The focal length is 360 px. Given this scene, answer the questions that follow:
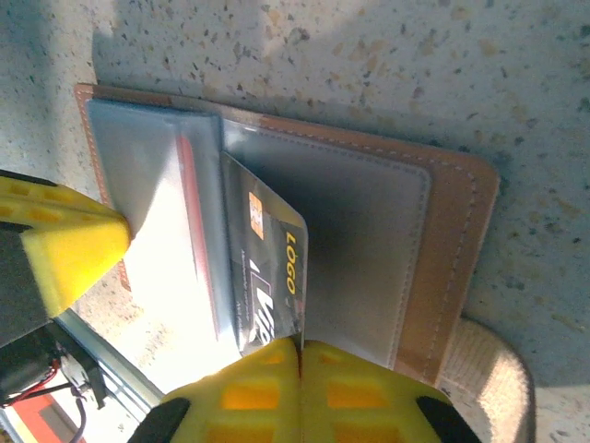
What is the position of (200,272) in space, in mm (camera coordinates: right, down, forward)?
(-34, 17, 128)

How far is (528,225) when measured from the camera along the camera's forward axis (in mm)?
72

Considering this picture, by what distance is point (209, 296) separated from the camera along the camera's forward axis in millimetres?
131

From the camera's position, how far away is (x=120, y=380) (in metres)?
0.303

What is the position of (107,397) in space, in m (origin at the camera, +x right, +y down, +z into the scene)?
(-0.187, 0.170, 0.353)

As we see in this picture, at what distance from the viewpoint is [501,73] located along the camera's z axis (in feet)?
0.213

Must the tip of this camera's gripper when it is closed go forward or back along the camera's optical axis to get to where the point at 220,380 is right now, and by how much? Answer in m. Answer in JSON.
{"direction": "back", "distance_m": 0.024}

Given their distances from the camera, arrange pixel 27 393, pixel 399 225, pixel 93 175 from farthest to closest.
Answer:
pixel 27 393 → pixel 93 175 → pixel 399 225

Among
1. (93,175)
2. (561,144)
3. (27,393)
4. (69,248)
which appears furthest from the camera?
(27,393)

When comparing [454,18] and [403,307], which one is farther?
[403,307]

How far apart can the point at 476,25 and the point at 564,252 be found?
4.6cm

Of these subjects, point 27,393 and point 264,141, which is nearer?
point 264,141

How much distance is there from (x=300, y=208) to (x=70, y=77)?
5.15 inches

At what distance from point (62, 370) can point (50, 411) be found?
0.996 feet

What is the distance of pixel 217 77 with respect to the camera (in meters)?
0.107

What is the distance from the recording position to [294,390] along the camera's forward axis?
0.214ft

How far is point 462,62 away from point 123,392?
0.353 m

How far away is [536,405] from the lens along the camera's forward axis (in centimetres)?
8.5

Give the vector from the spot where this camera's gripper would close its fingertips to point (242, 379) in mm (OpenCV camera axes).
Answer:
(-12, -4, -22)

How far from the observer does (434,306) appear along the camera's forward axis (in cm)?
8.8

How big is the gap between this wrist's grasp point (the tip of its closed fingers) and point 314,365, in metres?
0.019

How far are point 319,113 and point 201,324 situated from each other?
0.313ft

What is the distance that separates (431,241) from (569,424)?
5.3 centimetres

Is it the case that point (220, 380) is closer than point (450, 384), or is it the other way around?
point (220, 380)

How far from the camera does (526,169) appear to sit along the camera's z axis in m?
0.068

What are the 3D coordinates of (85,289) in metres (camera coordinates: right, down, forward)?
(-0.080, 0.024, 0.135)

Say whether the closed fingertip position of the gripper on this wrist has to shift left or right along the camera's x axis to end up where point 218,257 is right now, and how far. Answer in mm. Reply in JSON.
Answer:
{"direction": "left", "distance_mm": 28}
